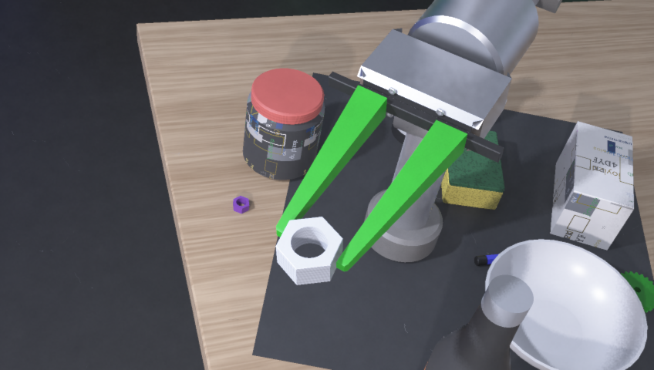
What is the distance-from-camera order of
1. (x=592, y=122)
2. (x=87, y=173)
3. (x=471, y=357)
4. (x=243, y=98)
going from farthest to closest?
(x=87, y=173) → (x=592, y=122) → (x=243, y=98) → (x=471, y=357)

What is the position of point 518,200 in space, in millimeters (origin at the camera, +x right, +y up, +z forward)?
(220, -17, 898)

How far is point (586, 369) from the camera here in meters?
0.737

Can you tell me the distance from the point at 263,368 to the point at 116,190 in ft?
4.561

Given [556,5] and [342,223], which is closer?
[556,5]

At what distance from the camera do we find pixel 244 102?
3.095 feet

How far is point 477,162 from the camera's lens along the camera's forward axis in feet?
2.882

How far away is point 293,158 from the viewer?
0.836m

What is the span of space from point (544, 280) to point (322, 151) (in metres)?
0.423

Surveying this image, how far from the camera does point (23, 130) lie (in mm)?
2096

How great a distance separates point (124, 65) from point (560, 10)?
1.495 meters

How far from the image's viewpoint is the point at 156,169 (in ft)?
6.794

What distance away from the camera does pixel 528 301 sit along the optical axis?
0.506m

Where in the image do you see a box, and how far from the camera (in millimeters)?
[593,186], 826 millimeters

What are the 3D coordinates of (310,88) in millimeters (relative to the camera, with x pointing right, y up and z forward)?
(-17, 102, 825)

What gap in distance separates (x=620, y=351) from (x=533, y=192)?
0.739ft

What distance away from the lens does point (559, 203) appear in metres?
0.867

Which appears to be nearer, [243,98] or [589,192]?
[589,192]
